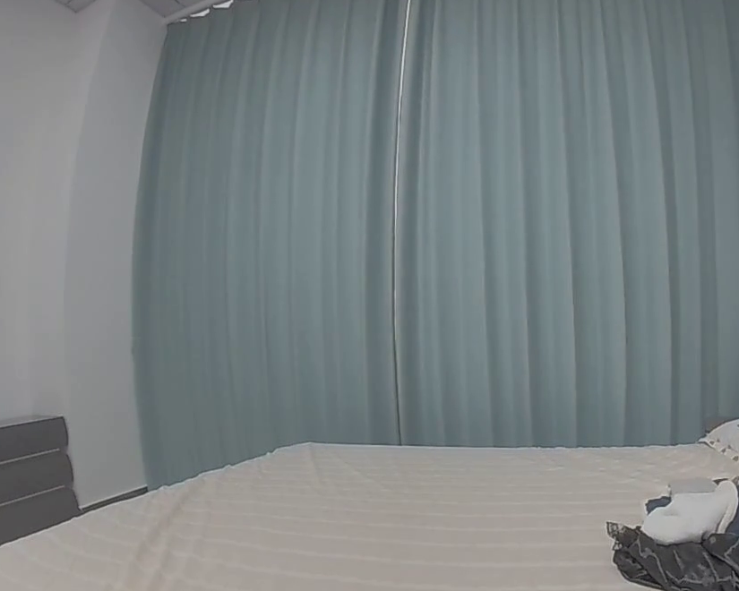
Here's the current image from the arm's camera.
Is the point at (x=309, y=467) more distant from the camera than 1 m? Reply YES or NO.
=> YES
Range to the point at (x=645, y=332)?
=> 1.66 m
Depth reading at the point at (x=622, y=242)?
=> 1.74 m
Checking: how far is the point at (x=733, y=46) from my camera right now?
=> 1.62 m
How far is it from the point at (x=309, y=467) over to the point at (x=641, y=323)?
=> 1.38 m
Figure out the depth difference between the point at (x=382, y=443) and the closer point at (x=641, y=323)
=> 0.40 m
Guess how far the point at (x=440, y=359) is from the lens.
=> 2.00 m
